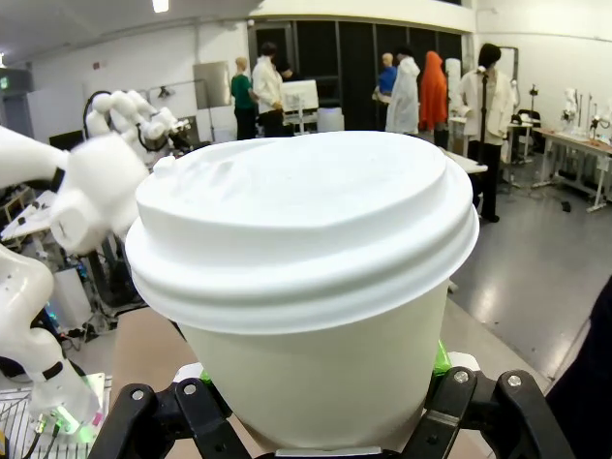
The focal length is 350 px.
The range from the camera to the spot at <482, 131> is 2.67 m.
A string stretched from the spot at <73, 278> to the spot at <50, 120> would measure 4.58 m.
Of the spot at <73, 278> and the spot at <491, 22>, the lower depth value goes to the spot at <73, 278>.
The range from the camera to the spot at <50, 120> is 4.75 m.
